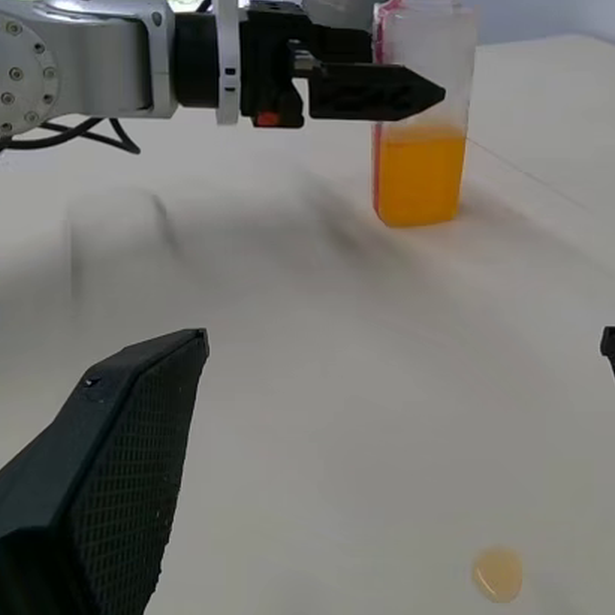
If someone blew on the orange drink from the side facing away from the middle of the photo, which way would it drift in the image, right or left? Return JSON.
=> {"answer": "left"}
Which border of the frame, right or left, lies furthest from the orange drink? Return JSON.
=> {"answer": "left"}
